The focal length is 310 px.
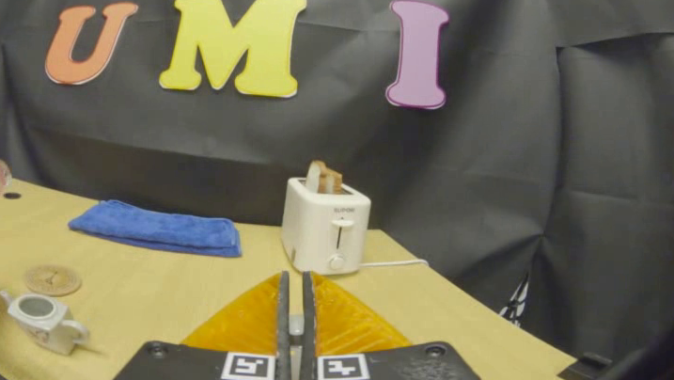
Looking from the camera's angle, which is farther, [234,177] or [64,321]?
[234,177]

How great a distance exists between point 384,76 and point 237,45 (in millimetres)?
354

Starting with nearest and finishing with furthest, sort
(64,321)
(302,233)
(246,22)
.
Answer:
1. (64,321)
2. (302,233)
3. (246,22)

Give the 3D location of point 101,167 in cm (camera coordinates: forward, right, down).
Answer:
(65.5, -62.5, -5.3)

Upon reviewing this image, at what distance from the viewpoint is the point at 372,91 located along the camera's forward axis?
2.158 ft

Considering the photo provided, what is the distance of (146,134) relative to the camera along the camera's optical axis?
2.127 feet

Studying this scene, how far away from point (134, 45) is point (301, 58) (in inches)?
17.74

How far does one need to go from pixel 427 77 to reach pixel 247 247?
57.3 cm

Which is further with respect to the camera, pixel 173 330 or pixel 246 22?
pixel 246 22

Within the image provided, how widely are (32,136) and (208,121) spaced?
600 mm

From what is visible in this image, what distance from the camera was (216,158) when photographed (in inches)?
26.75

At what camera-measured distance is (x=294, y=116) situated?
2.197ft

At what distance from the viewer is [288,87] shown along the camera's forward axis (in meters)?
0.657

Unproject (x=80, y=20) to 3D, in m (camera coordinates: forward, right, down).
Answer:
(0.524, -0.715, -0.537)

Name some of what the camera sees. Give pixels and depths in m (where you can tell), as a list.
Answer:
- white toaster [325,227]: 0.490 m
- folded blue towel [157,229]: 0.560 m
- teapot [46,321]

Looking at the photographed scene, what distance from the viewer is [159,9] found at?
0.590 metres

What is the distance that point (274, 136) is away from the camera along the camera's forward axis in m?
0.679

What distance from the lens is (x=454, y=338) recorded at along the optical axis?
337mm
